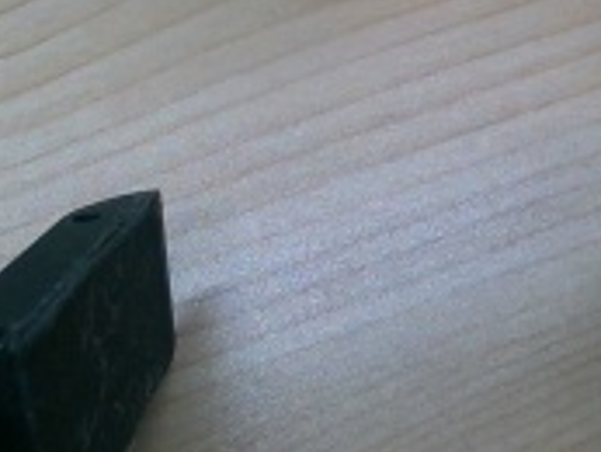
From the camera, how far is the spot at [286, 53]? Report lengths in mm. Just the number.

127

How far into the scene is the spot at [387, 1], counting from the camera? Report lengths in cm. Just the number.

13.0

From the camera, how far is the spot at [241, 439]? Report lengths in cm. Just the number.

9.9

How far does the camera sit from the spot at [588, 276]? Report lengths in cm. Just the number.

10.4

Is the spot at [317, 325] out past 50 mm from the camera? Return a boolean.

True

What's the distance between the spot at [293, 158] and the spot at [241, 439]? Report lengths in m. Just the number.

0.043

